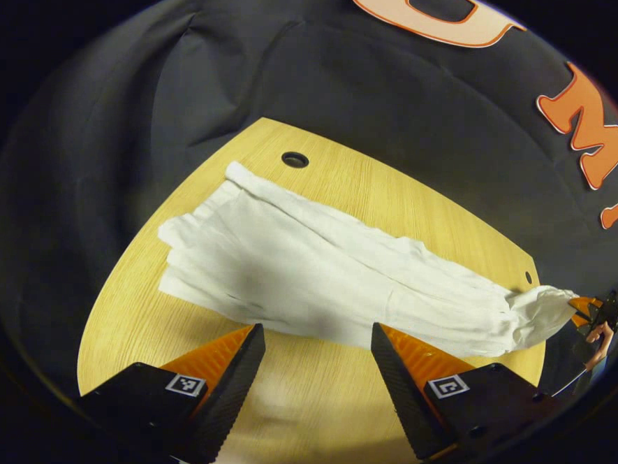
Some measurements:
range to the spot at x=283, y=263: 283 millimeters.
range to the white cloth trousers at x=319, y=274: 288 millimeters.
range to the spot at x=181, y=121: 357 millimeters.
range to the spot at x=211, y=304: 225 millimeters.
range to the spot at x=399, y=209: 438 millimeters.
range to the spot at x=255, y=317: 234 millimeters.
